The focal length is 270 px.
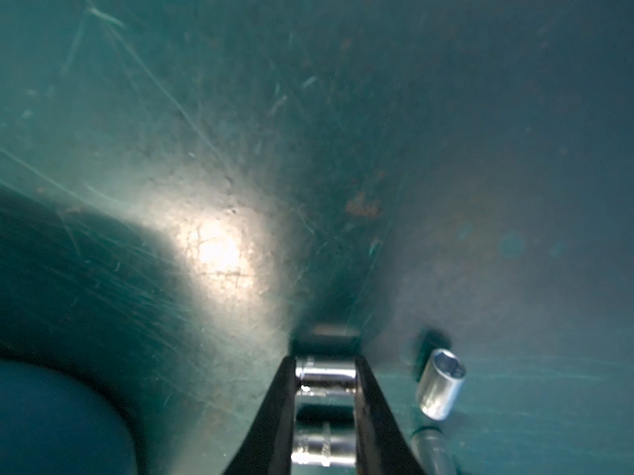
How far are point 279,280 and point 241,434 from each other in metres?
0.077

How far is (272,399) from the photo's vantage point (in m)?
0.080

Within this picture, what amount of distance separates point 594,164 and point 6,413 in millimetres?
178

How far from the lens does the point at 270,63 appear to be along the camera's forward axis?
62mm

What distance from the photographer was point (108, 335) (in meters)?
0.096

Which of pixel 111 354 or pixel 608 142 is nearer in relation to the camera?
pixel 608 142

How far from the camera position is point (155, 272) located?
8.5 centimetres

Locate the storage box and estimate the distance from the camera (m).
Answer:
(16, 411), 0.081 m

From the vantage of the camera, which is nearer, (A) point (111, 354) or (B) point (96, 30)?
(B) point (96, 30)

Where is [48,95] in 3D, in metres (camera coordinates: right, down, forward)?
(-0.068, -0.033, 0.065)

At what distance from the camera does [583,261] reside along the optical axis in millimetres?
81

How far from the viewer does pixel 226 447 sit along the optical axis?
12.1cm

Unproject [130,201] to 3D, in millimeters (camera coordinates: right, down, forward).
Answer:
(-54, -10, 76)

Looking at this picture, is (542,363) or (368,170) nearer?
(368,170)

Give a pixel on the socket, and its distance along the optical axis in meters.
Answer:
(325, 374), 0.093 meters

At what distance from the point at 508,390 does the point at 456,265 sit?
0.058 m

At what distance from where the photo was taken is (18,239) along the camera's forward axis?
81 mm

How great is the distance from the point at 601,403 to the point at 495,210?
3.67 inches

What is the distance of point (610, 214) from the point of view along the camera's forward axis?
75 millimetres
